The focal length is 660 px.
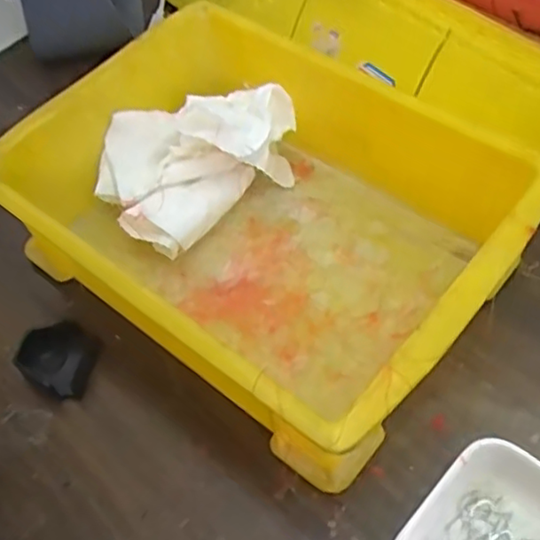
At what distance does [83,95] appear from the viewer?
363mm

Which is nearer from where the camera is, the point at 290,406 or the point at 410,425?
the point at 290,406

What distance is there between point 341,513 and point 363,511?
0.010 meters

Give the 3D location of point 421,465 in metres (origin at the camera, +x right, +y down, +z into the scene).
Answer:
(0.071, 0.091, 0.305)

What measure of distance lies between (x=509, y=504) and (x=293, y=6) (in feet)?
1.076

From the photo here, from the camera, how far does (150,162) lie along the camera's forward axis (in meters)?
0.404

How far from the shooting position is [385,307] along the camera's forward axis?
0.353 metres

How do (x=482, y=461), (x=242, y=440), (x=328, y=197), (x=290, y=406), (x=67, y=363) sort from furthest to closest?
1. (x=328, y=197)
2. (x=67, y=363)
3. (x=242, y=440)
4. (x=482, y=461)
5. (x=290, y=406)

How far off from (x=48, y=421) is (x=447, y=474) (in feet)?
0.657

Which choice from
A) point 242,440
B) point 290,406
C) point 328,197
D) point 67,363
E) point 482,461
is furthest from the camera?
point 328,197

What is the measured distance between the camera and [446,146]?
0.346 meters

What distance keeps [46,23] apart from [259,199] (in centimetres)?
20.7

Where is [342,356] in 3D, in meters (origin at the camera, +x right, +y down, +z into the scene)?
(0.038, 0.045, 0.338)

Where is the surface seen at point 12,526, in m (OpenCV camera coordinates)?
(-0.122, 0.121, 0.308)

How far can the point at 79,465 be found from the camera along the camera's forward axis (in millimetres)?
324

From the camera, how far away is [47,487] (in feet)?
1.044

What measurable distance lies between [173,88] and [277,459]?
0.242 meters

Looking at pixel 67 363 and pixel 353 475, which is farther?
pixel 67 363

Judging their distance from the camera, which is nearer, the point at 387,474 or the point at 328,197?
the point at 387,474

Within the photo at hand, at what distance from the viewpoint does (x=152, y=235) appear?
368 mm

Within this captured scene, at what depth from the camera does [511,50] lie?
0.358m

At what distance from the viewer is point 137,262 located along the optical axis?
38.4cm

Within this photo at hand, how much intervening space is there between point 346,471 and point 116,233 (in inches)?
7.95
